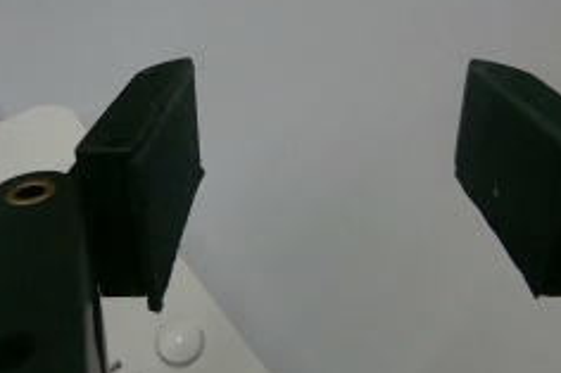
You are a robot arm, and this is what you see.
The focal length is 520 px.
- Of the power strip and the round button, which one is farther from the camera?
- The power strip.
